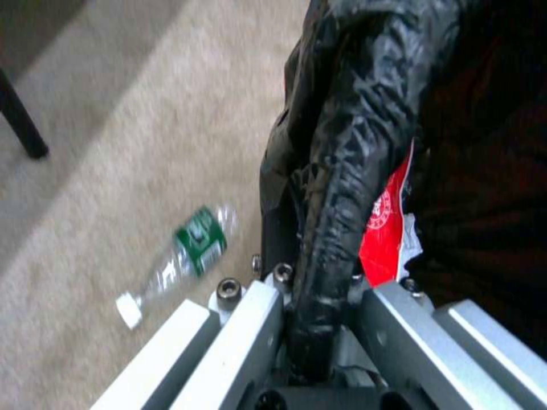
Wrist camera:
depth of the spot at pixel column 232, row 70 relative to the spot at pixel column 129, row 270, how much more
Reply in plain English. Something like 18.8 cm.
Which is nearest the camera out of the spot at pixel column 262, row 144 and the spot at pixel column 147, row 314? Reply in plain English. The spot at pixel column 147, row 314, I think.
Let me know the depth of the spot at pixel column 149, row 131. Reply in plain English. Looks like 48.8 cm.
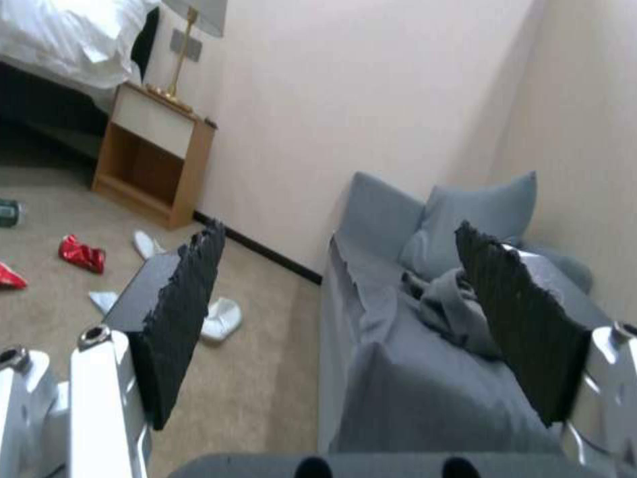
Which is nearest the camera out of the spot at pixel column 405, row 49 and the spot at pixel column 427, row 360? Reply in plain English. The spot at pixel column 427, row 360, I think.
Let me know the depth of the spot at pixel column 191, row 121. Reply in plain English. Looks like 154.6 cm.
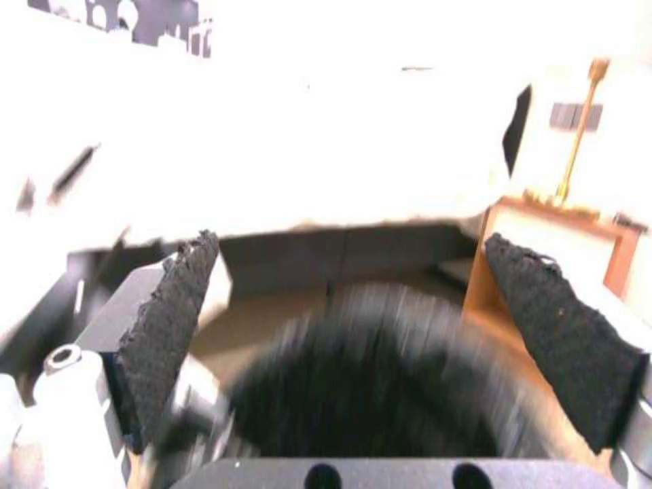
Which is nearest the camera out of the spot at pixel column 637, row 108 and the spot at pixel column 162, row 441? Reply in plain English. The spot at pixel column 162, row 441, I think.
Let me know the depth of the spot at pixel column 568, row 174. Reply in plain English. Looks like 113.9 cm.
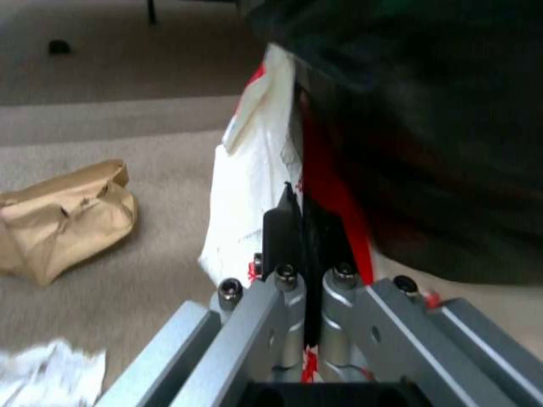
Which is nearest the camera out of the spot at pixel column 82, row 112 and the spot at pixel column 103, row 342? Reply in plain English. The spot at pixel column 103, row 342, I think.
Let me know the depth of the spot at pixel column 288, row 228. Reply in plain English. Looks like 11.1 cm.
